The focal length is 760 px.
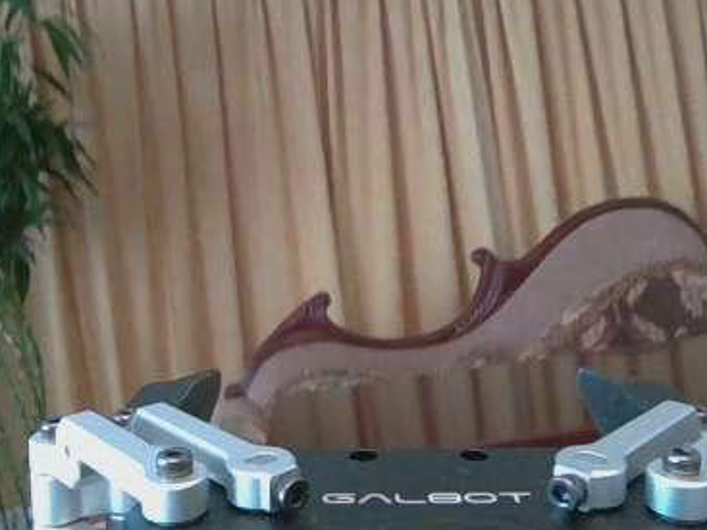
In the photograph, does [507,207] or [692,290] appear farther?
[507,207]

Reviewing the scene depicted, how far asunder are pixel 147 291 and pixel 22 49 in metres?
1.071

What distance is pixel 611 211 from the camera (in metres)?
2.571

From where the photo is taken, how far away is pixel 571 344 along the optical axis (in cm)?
228.9

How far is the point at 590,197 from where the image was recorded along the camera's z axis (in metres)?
3.132

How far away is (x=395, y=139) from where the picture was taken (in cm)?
308.4

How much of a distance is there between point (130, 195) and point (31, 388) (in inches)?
34.73

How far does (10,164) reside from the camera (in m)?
2.260

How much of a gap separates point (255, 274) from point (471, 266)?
33.95 inches

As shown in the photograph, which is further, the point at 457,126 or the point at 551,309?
the point at 457,126

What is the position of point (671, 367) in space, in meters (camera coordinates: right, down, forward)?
(0.490, 0.157, 1.173)

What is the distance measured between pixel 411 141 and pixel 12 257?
1.545 metres

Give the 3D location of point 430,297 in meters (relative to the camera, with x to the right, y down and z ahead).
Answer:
(0.312, 0.129, 3.079)

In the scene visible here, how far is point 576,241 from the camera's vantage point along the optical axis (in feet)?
8.379

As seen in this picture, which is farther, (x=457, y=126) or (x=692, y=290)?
(x=457, y=126)

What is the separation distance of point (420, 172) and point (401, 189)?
105mm

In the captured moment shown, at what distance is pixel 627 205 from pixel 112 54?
6.659 feet

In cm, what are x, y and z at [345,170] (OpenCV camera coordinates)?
(-3.0, -38.5, 307.2)

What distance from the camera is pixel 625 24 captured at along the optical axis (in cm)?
313.5

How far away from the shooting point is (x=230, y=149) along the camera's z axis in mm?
3022

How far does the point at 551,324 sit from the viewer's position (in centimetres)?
239.7
